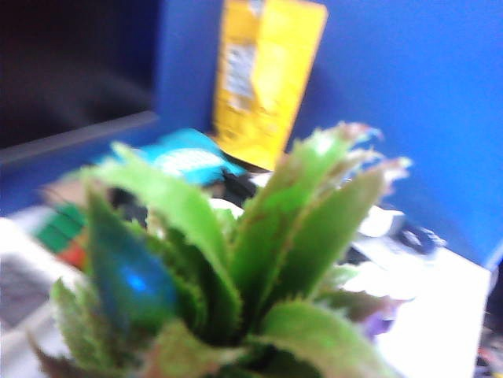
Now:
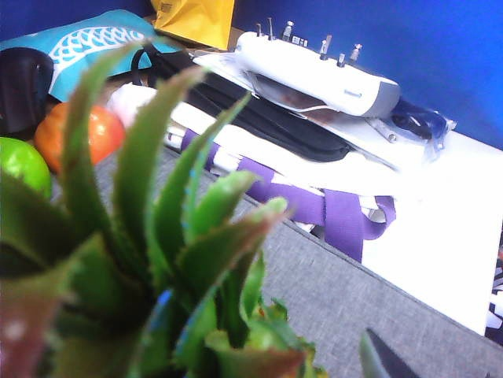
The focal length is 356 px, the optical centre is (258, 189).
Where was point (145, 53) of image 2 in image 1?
[221, 173]
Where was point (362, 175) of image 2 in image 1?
[377, 280]
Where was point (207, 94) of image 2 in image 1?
hidden
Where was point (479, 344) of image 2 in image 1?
out of view
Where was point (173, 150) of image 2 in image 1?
hidden
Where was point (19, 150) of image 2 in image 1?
hidden
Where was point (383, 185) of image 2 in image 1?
[392, 289]
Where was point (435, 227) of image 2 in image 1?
[430, 326]
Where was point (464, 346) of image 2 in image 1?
out of view
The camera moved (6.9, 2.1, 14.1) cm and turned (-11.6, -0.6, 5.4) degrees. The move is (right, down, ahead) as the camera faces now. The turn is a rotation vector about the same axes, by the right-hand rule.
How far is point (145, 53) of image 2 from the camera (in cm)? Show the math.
In image 1: (221, 173)
Lens distortion: small
Without the rotation = (221, 173) rotated by (11.6, 0.6, -5.4) degrees = (219, 103)
Parallax in x = 219 - 145 = 74 px
Pixels from centre = 219 - 258 = -39 px
Depth = (focal length · move right - pixels from centre · move ahead) / parallax = (356 · 6.9 - (-39) · 14.1) / 74 = (2456.4 - (-549.9)) / 74 = 3006.3 / 74 = 40.6 cm
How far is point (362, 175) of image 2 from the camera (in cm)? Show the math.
In image 1: (377, 280)
Lens distortion: small
Without the rotation = (377, 280) rotated by (11.6, 0.6, -5.4) degrees = (382, 195)
Parallax in x = 382 - 362 = 20 px
Pixels from centre = 382 - 258 = 124 px
Depth = (focal length · move right - pixels from centre · move ahead) / parallax = (356 · 6.9 - 124 · 14.1) / 20 = (2456.4 - 1748.4) / 20 = 708 / 20 = 35.4 cm
